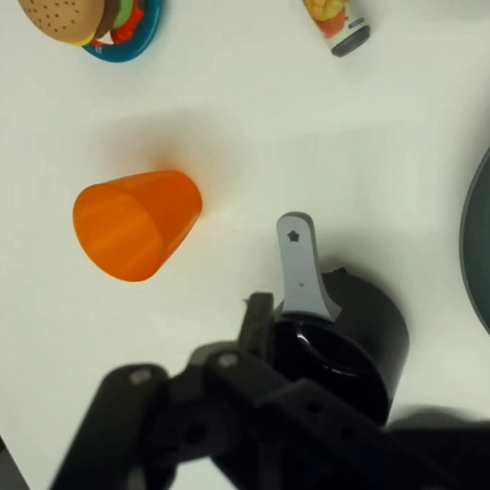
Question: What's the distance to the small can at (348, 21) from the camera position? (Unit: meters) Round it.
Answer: 0.30 meters

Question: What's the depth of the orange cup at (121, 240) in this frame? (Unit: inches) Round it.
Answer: 16 inches

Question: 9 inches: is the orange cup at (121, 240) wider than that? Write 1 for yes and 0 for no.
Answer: 0

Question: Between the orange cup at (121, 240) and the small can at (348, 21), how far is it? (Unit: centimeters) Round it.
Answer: 25 centimeters

